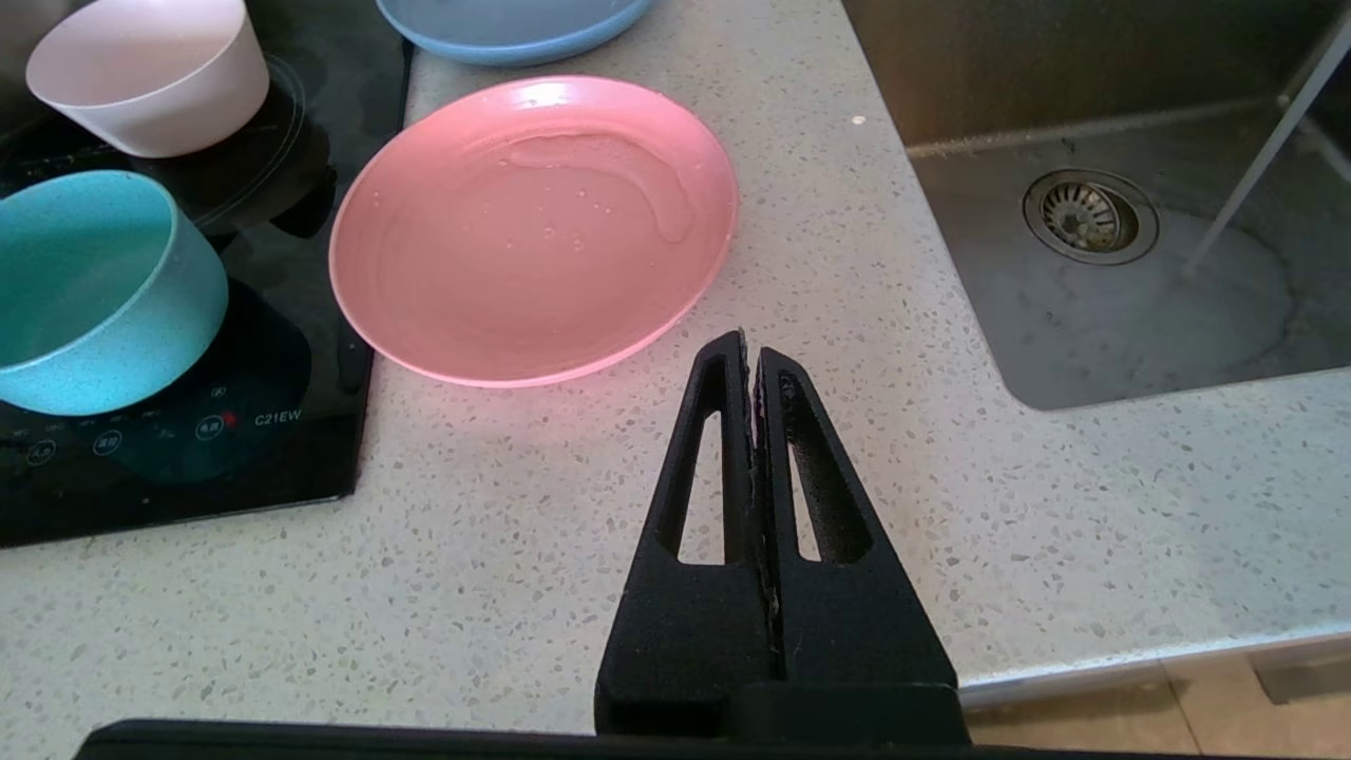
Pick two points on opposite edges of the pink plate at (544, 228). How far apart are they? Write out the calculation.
Actual span ≈ 19.9 cm
Edge pixels: (337, 298), (730, 166)
Span in pixels = √((730 - 337)² + (298 - 166)²) = 415 px
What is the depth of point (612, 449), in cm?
29.8
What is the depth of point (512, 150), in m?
0.397
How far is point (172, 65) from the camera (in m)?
0.449
